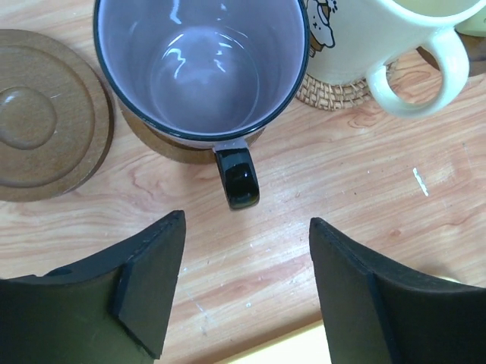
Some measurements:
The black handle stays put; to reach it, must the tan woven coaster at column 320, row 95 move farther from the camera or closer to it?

closer

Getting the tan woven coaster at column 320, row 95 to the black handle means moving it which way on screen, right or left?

left

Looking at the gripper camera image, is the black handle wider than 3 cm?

no

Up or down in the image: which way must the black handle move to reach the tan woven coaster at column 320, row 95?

up

